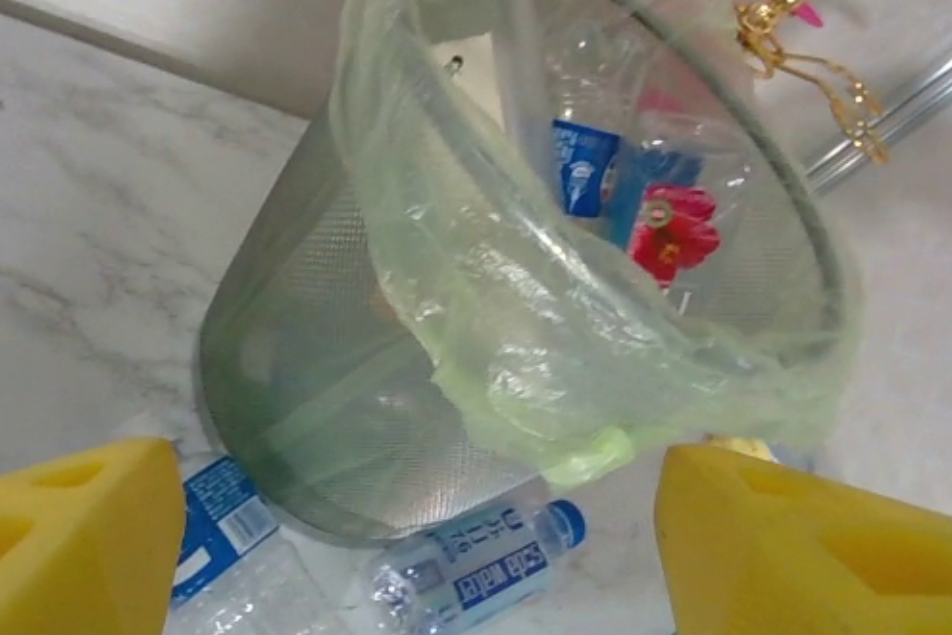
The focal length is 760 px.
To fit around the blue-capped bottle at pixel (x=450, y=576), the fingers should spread 2.1 inches.
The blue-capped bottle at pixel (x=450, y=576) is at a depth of 16.2 inches.
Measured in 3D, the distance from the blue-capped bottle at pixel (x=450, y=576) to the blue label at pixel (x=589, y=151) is 9.5 inches.
